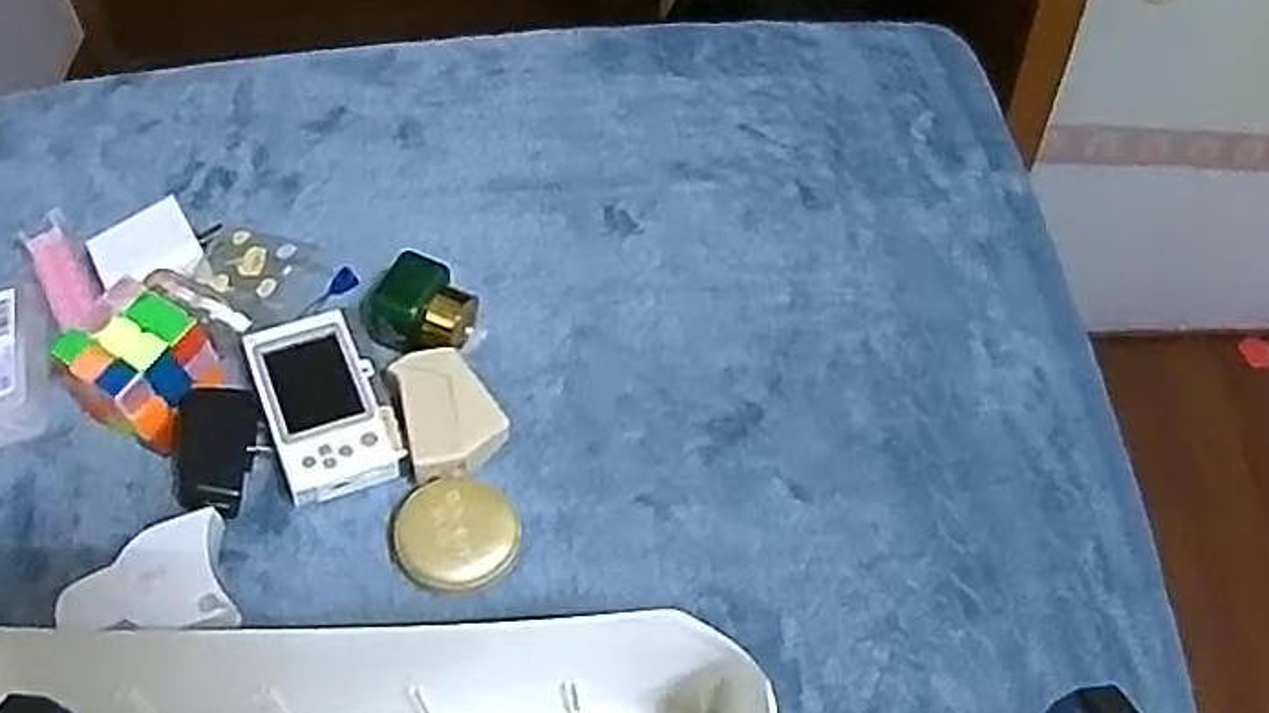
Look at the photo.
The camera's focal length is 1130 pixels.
Were the wrist camera rolled upside down about its lens axis, would the colour cube at x=130, y=357 show up to the left or right of the round gold compact at x=454, y=534?
=> right
If the box drawn around the colour cube at x=130, y=357 is expanded until it covers the white handheld game console at x=322, y=406 too, which vertical edge of the box stays where it was, the right or left one?
=> left
